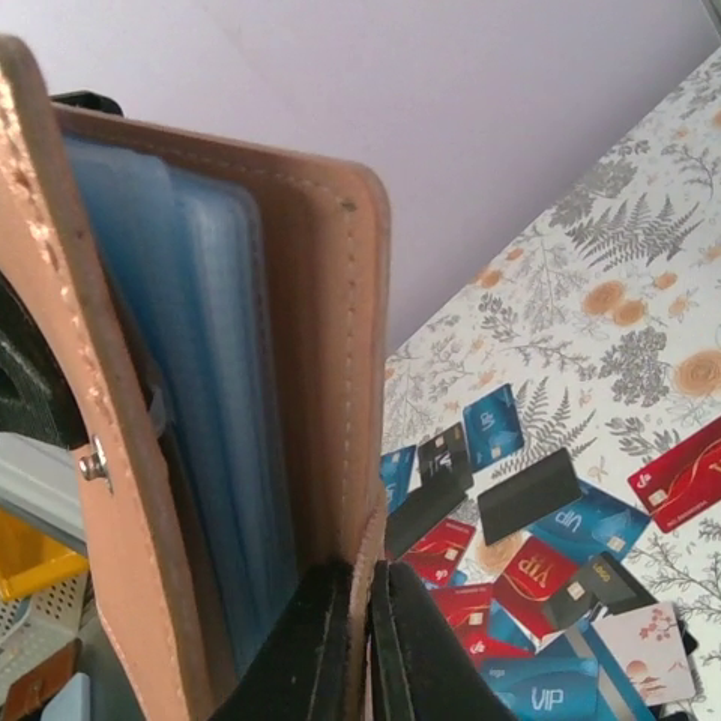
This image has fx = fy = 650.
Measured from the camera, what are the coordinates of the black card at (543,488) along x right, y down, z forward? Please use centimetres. (14.3, 9.4, 49.5)
